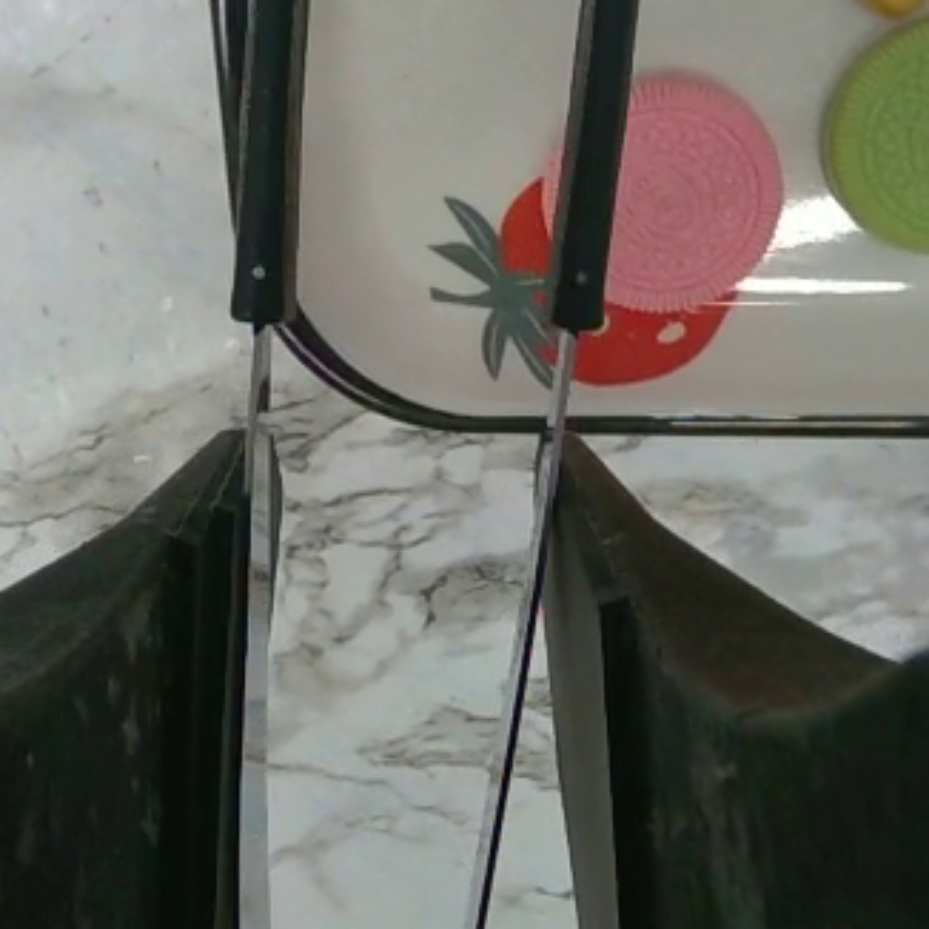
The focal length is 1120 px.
**Say whether the pink round appears up or down from the strawberry-printed tray at (x=388, y=47) in the image.**
down

**In terms of horizontal position, does the gripper sit left of the pink round? Yes or no?**
yes

**Taking the pink round as reference, does the strawberry-printed tray at (x=388, y=47) lie to the right or left of it in the picture?**
left

